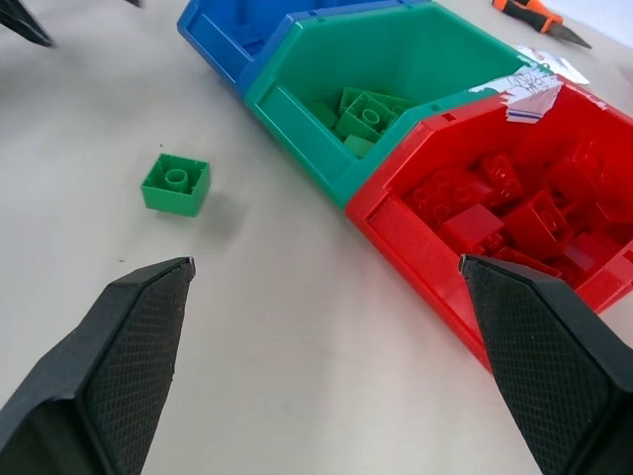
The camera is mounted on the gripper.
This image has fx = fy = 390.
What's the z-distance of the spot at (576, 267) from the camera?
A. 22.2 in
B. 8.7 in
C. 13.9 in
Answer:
B
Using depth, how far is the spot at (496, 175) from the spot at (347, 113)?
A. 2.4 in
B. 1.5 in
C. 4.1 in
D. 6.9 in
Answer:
C
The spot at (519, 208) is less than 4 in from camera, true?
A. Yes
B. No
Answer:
B
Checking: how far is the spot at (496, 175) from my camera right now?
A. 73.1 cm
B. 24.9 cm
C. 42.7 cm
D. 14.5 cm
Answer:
B
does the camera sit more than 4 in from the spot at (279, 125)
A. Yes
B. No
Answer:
A
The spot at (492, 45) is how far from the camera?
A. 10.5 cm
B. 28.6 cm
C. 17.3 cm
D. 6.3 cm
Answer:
B
